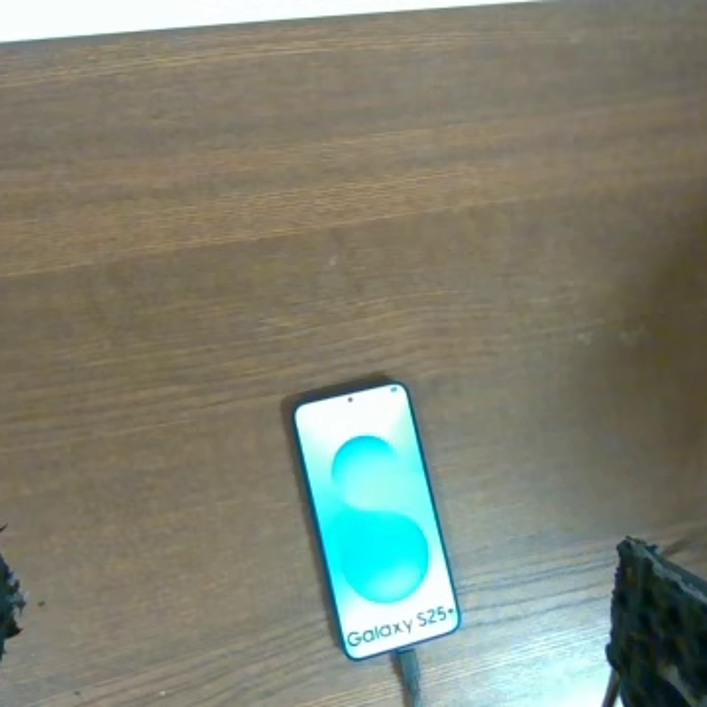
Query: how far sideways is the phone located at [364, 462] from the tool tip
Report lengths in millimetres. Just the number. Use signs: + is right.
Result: +25
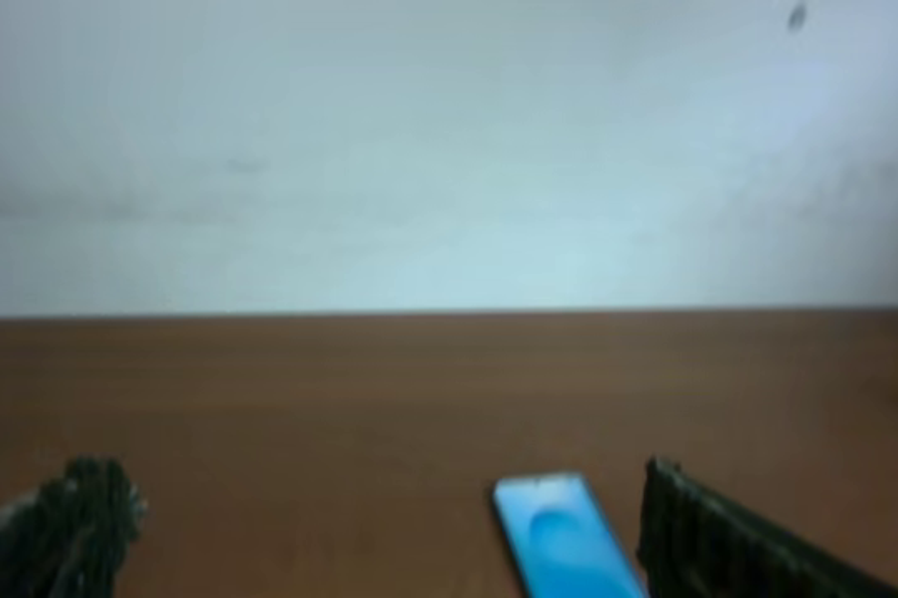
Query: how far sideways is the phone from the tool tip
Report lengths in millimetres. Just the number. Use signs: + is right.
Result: +118
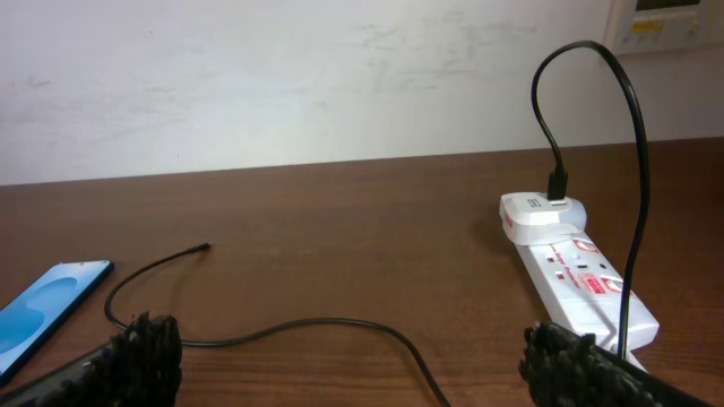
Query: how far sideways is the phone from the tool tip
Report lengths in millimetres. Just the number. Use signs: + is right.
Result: -315
